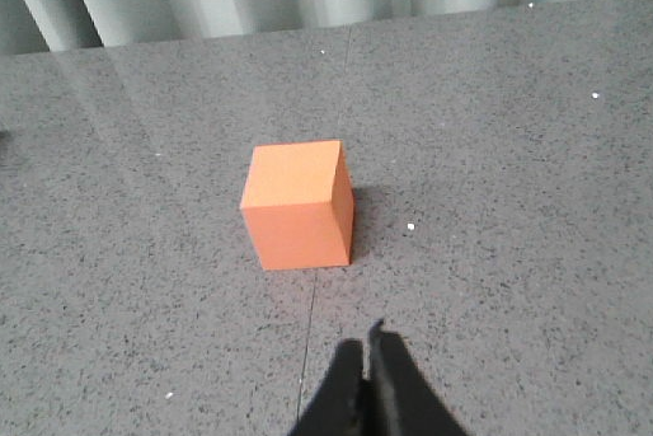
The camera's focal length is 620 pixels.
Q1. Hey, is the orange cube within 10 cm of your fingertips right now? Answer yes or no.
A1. no

